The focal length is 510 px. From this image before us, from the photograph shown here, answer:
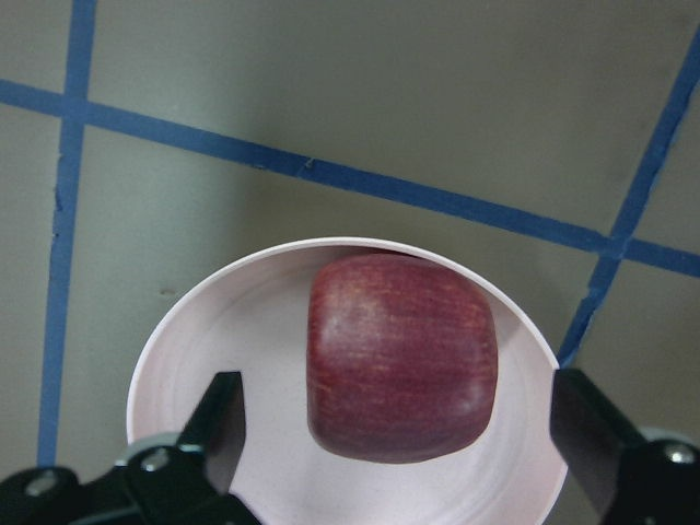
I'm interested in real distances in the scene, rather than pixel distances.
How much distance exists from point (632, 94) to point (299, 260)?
5.87 inches

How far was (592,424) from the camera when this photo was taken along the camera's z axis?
11.9 centimetres

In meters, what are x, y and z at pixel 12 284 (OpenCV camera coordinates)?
(-0.161, 0.011, 0.237)

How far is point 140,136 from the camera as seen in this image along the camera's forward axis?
21.4 centimetres

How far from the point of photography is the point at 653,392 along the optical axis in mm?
243

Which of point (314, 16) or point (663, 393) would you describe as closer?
point (314, 16)

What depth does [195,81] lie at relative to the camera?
20.7cm

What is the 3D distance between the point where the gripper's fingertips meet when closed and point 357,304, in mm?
28

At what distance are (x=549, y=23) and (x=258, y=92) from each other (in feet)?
0.384

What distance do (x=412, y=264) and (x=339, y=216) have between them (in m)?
0.051

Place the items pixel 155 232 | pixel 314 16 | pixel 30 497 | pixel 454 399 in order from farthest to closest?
pixel 155 232
pixel 314 16
pixel 454 399
pixel 30 497

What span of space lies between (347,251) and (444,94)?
0.074 m

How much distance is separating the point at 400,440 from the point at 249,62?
0.153m

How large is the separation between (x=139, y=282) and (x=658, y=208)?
0.231m

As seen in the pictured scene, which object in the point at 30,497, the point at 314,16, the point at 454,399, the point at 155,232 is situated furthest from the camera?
the point at 155,232

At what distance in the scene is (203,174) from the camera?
0.717ft

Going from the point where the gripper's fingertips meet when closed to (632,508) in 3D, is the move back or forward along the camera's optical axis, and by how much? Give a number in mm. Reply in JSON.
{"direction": "back", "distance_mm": 81}

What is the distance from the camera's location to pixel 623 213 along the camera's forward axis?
0.715 feet

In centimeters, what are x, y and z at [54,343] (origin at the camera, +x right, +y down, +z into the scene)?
(-14.7, 4.0, 24.6)

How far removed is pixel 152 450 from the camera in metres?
0.102

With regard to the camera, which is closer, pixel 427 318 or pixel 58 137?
pixel 427 318

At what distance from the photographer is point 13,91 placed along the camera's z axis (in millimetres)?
210

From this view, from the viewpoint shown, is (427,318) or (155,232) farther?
(155,232)

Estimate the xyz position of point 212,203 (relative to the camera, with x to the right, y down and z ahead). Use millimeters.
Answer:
(-64, -25, 222)

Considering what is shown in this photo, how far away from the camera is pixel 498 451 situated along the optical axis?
0.810ft

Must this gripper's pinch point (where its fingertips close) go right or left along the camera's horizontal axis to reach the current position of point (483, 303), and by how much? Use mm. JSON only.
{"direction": "right", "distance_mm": 33}

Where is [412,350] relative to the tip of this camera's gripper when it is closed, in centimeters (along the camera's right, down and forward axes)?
(0.5, -1.1, 0.1)
